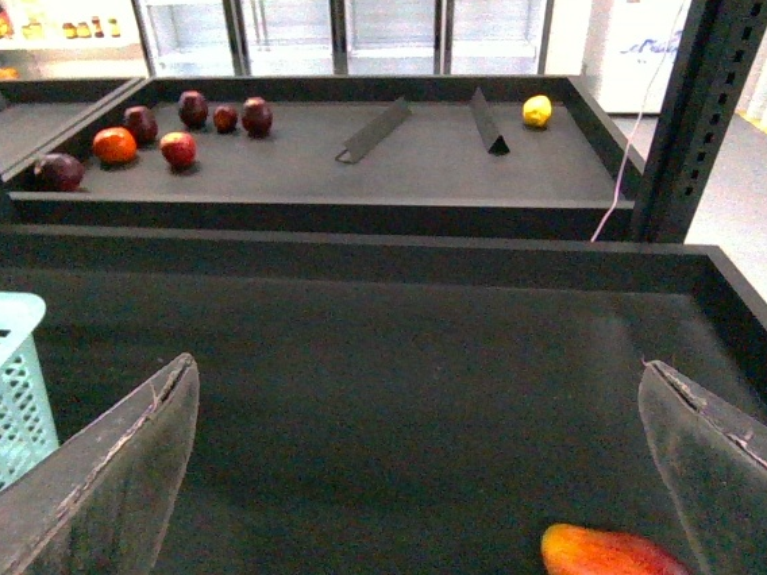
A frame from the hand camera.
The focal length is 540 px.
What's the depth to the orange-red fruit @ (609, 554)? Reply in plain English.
The estimated depth of the orange-red fruit @ (609, 554) from the camera is 431mm.
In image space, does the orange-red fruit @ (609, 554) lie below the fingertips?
Yes.
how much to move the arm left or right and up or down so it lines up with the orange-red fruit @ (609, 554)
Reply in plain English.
Aiming the tool tip at the orange-red fruit @ (609, 554) without moving forward requires 182mm right and 354mm down.
